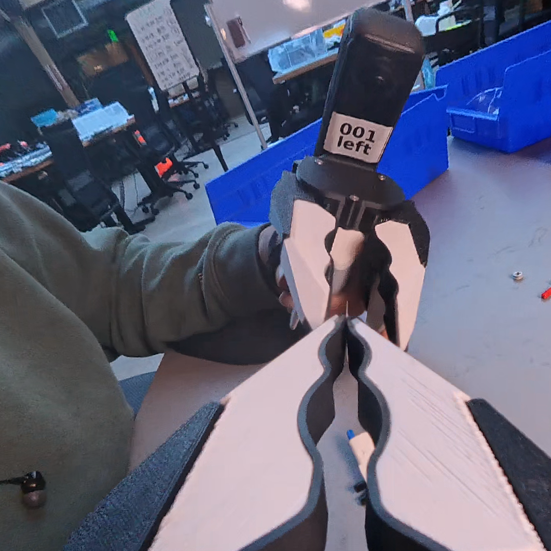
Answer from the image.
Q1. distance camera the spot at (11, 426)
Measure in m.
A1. The spot at (11, 426) sits about 0.275 m away.

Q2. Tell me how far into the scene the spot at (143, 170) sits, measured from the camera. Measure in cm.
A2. The spot at (143, 170) sits about 480.4 cm away.

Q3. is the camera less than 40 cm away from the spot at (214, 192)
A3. No

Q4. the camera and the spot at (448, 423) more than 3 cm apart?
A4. Yes

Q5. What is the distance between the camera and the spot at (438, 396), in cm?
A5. 8.8 cm, roughly.

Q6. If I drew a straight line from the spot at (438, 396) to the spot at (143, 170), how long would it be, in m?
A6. Around 4.968 m, point to point.

